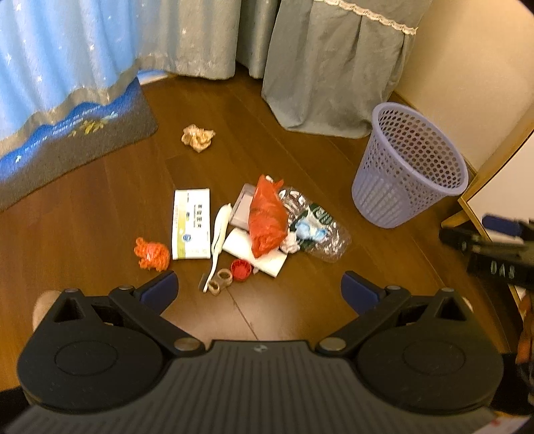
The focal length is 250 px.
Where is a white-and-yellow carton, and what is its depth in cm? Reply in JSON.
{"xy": [192, 228], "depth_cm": 45.0}
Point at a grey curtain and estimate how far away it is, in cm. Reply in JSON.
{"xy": [333, 73], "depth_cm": 52.0}
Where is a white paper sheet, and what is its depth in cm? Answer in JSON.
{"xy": [267, 258], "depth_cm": 43.1}
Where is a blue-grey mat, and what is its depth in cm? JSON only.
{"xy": [69, 147], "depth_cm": 53.9}
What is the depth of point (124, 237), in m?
0.443
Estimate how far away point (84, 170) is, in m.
0.510
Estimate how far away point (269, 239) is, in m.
0.395
